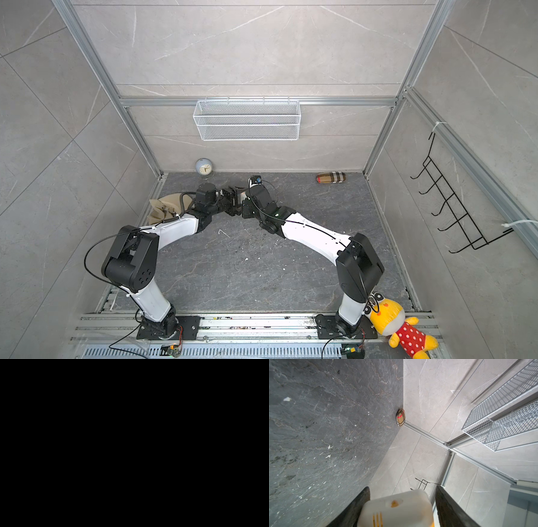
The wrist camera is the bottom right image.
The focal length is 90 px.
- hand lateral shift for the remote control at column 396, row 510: 4 mm to the left
